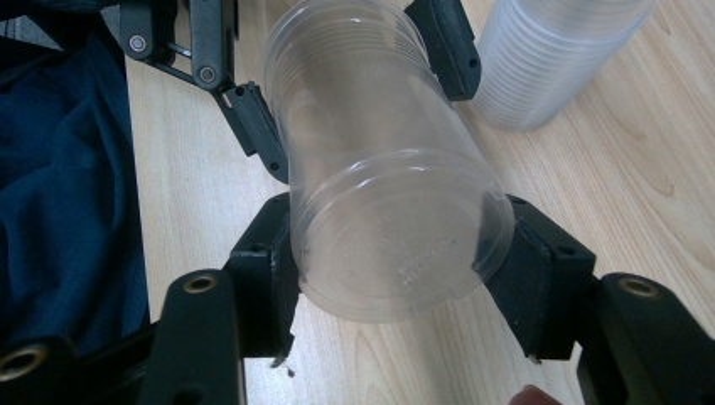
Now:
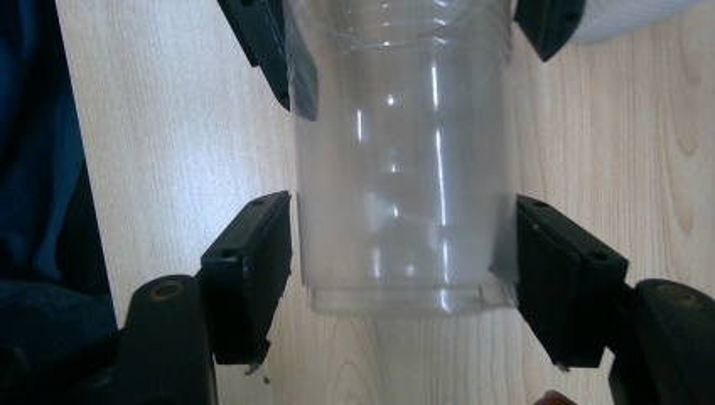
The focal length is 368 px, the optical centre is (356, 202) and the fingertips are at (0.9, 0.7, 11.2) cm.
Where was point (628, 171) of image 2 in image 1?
[616, 220]
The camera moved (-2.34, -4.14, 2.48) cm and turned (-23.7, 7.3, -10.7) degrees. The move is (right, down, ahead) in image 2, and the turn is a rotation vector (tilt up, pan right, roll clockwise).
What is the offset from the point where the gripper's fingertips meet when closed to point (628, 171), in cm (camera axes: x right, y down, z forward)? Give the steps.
Same point in image 1: (616, 220)
Lens distortion: small
Without the rotation = (616, 220) rotated by (23.7, -7.3, 10.7) degrees = (566, 111)
Shift in x = 566 − 628 = -62 px
Pixels from centre = 566 − 356 = 210 px
Depth = (focal length × move right − pixels from centre × move ahead) / shift = (368 × (-2.34) − 210 × 2.48) / (-62) = (-861.12 − 520.8) / (-62) = -1381.92 / (-62) = 22.3 cm
Right of the camera = (x − centre x) × depth / focal length = (628 − 356) × 22.3 / 368 = 16.5 cm
Down from the camera = (y − centre y) × depth / focal length = (171 − 202) × 22.3 / 368 = -1.9 cm
From the fingertips = (right, down, depth) − fingertips = (16.5, -1.9, 22.3) − (0.9, 0.7, 11.2) = (15.6, -2.6, 11.1) cm
Between the fingers? no
